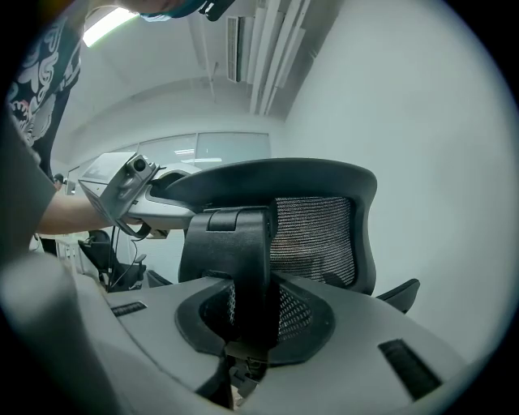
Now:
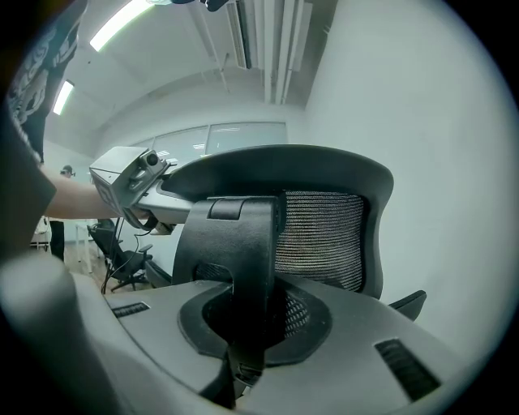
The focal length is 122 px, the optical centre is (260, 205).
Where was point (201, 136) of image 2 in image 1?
[189, 144]
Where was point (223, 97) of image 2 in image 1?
[210, 106]
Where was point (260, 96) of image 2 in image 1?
[245, 108]
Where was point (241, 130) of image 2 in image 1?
[228, 139]
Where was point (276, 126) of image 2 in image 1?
[260, 137]
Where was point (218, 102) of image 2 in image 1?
[205, 110]
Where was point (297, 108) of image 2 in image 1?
[278, 120]
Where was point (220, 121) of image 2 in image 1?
[208, 129]
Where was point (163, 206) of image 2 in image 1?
moved
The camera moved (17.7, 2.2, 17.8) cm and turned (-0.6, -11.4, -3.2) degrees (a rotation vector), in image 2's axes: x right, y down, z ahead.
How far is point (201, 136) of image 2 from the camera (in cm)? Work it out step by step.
In image 1: (189, 144)
Lens distortion: too large to triangulate
Depth by eye ≈ 148.1 cm
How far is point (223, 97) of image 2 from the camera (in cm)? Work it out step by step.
In image 1: (210, 106)
Lens distortion: too large to triangulate
Depth by eye ≈ 149.1 cm
